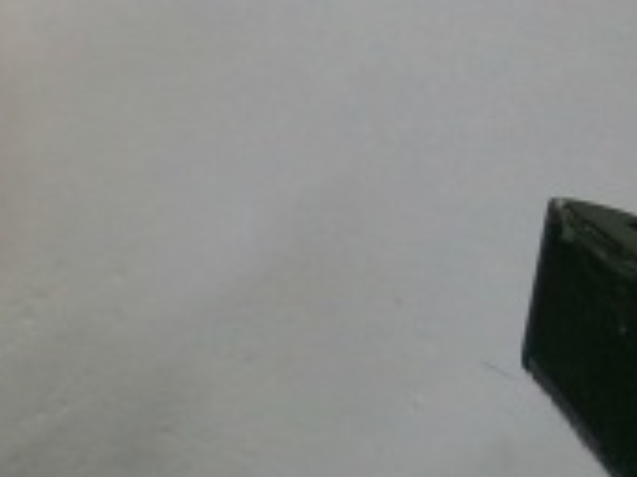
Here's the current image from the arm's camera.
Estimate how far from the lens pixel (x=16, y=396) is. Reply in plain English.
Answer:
That's 0.140 meters.
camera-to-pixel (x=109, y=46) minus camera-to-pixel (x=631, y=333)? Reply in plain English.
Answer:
Just about 0.088 meters.
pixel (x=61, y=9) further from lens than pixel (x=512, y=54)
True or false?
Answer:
False
